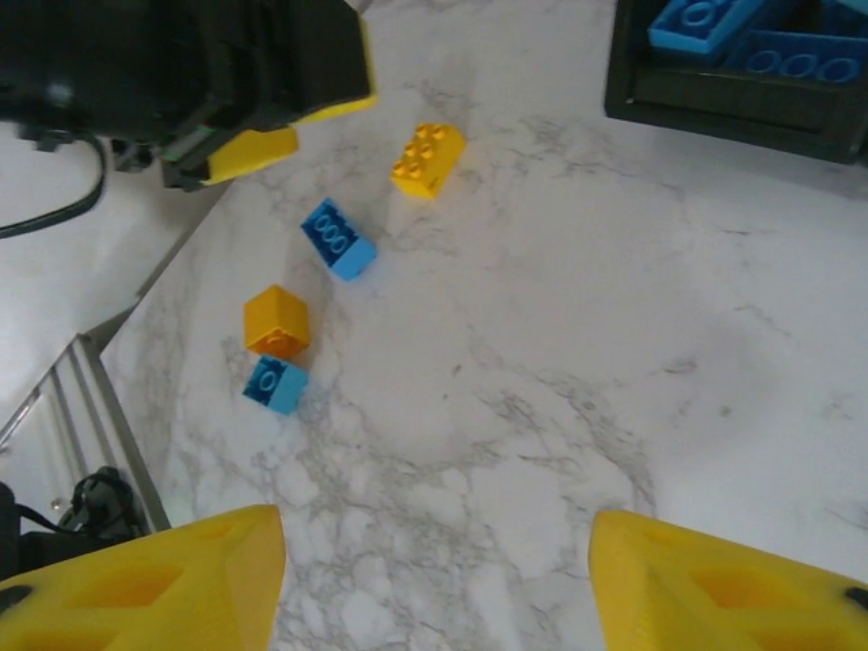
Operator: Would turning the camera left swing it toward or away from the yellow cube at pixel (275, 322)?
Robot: Toward.
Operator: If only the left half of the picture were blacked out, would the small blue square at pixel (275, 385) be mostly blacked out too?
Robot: Yes.
